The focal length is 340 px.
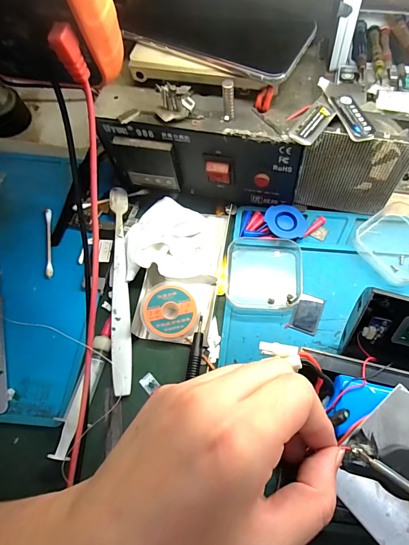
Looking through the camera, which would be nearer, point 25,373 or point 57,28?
point 57,28

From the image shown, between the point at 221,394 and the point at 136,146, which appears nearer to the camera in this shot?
the point at 221,394

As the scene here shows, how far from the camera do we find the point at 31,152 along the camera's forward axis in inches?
14.02

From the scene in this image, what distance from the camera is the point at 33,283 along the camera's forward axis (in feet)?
1.00

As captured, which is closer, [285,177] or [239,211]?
[285,177]

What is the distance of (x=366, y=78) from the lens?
0.38 metres

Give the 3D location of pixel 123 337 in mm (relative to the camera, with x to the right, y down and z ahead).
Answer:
(-62, 52, 273)

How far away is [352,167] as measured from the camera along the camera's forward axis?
0.846ft

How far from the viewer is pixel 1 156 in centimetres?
36.8

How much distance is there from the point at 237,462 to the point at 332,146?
221mm

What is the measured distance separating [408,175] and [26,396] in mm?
378

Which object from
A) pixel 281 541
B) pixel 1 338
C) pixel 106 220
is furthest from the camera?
pixel 106 220

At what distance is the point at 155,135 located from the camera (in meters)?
0.27

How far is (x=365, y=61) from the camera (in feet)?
1.18

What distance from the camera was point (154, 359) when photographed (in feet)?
0.90

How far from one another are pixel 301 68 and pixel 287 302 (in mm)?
187

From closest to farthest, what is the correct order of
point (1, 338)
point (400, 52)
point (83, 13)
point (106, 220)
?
point (83, 13)
point (1, 338)
point (106, 220)
point (400, 52)

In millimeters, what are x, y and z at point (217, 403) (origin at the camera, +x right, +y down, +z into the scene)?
(6, 54, 136)

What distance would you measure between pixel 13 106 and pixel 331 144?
11.92 inches

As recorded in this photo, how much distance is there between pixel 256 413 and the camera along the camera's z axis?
0.429 feet

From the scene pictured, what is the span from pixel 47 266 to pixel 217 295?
151mm

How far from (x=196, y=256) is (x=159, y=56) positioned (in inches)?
5.96

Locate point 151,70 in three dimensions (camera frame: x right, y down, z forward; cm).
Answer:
(-3.7, -14.9, 26.7)
